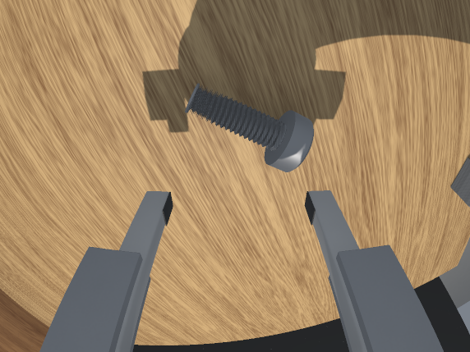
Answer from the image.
Before approaching the point at (x=16, y=144), the arm must first move 22 cm left and 1 cm up.
Distance from the claw tips to the bolt at (x=258, y=127) is estimated at 4 cm.
From where the picture was taken, the point at (x=121, y=176) is about 19 cm away.
